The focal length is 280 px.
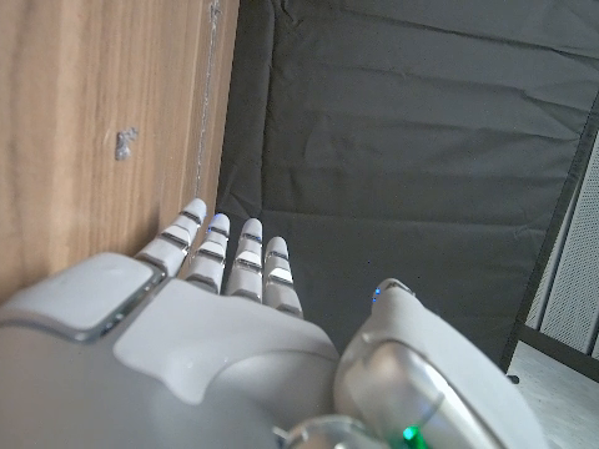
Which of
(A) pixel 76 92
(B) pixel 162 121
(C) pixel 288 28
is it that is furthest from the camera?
(C) pixel 288 28

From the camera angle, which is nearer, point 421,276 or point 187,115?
point 187,115

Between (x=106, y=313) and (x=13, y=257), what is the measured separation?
3.5 cm

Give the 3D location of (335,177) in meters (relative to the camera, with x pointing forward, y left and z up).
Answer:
(0.628, -0.074, 0.095)

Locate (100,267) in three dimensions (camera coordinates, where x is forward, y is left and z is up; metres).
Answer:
(0.067, 0.052, -0.010)

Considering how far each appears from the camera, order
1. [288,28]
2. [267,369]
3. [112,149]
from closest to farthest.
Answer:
1. [267,369]
2. [112,149]
3. [288,28]

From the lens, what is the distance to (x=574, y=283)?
130.4cm

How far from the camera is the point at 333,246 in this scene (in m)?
0.66

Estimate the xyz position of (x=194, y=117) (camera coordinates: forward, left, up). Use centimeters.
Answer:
(26.7, 10.5, 9.7)

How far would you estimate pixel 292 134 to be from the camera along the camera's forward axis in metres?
0.59

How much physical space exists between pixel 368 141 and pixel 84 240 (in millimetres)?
602

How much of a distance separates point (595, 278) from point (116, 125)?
67.44 inches

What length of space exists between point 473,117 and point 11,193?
30.57 inches

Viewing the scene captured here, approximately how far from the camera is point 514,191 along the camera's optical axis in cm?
72.1

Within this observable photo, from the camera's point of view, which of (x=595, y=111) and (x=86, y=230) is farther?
(x=595, y=111)

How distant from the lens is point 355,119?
2.011ft

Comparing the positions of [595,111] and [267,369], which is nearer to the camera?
[267,369]

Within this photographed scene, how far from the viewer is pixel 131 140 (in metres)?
0.13

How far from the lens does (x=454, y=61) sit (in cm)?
63.1

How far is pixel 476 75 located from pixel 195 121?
24.91 inches

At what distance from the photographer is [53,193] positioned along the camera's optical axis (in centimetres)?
7.8

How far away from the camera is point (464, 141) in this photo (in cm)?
67.0
